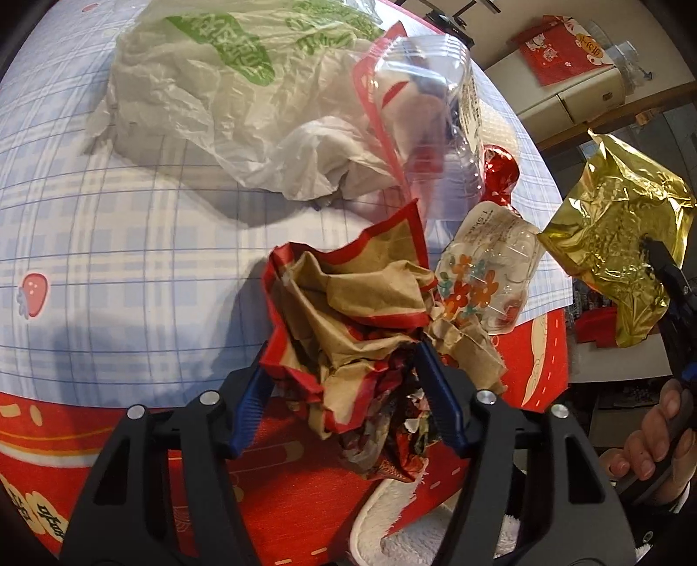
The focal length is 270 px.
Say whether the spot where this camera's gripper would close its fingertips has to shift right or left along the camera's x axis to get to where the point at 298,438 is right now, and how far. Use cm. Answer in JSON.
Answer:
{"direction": "left", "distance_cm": 2.8}

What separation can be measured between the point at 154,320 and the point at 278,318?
67 millimetres

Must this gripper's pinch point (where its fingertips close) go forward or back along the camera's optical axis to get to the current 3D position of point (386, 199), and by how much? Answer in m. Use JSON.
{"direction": "forward", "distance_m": 0.057}

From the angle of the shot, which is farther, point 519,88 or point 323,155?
point 519,88

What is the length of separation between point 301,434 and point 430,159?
171mm

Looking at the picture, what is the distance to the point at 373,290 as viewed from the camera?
105 mm

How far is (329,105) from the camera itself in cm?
10.8

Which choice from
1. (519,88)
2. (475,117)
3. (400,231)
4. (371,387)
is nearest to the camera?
(371,387)

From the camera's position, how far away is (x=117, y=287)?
96 millimetres

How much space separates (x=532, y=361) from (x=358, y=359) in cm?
30.2

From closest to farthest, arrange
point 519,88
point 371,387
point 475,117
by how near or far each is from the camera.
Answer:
point 371,387 < point 475,117 < point 519,88

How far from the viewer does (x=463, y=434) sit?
62 mm

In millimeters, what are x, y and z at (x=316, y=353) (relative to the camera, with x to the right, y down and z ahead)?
(-13, 29, 102)

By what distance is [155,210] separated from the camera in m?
0.110

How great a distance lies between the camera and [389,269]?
0.111 meters

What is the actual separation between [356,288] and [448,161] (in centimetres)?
10.0

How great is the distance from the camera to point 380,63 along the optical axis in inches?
3.91

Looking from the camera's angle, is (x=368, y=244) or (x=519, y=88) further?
(x=519, y=88)

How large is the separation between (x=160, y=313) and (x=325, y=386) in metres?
0.086

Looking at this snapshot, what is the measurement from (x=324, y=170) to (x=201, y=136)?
0.061 m

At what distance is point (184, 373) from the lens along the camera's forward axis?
0.351ft

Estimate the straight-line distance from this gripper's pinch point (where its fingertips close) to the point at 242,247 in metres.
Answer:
0.076

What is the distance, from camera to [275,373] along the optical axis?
0.294 ft

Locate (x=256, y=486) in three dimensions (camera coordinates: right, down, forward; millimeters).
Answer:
(-52, 115, 111)

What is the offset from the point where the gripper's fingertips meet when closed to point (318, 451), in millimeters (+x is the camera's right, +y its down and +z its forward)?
(-17, 65, 2)

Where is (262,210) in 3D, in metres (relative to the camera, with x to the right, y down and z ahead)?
(-0.049, -0.039, 0.141)

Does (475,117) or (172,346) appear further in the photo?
(475,117)
